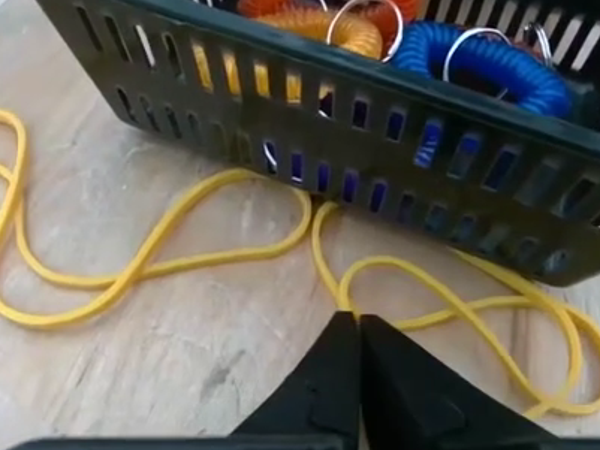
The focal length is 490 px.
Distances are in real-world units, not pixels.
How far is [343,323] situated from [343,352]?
0.66 inches

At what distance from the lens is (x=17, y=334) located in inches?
6.14

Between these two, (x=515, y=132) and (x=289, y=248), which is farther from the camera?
(x=289, y=248)

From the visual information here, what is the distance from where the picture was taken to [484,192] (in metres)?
0.136

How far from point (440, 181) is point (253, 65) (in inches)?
2.43

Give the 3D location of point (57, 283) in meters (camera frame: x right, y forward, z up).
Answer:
(-0.082, 0.163, -0.020)

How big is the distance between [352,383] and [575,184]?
0.274 feet

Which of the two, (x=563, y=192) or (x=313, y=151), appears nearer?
(x=563, y=192)

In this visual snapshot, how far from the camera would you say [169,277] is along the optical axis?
16.9 centimetres

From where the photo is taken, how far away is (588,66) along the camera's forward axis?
222 millimetres

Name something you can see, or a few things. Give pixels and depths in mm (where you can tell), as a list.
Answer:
- yellow band (136, 269)
- black basket (455, 168): 133 mm

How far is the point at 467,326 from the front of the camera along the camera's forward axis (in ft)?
0.546

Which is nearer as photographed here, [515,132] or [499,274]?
[515,132]

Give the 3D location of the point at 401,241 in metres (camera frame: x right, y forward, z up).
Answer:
(0.038, 0.181, -0.006)

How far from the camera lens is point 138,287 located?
0.166 m

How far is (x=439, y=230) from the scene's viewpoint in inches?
6.42

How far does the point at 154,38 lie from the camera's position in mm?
135

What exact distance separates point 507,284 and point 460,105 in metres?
0.085
